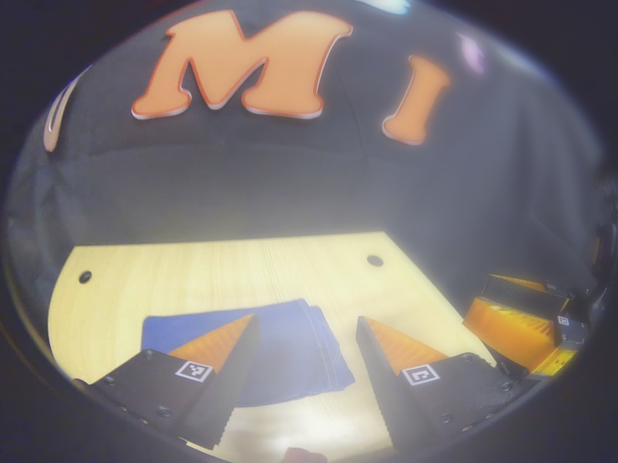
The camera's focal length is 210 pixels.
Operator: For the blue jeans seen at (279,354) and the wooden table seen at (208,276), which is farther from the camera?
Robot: wooden table
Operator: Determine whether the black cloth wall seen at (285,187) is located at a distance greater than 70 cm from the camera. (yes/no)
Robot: no
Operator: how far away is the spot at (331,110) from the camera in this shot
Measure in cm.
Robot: 33.3
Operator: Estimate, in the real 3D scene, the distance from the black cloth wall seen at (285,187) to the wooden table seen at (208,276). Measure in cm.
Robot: 26.4
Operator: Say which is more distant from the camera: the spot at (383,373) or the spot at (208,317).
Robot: spot at (208,317)
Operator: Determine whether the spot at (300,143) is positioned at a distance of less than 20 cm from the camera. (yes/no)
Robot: no
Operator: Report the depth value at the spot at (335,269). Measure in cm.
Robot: 53.0
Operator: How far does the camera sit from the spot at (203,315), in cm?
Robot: 29.2
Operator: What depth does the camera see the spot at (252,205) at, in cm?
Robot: 43.5
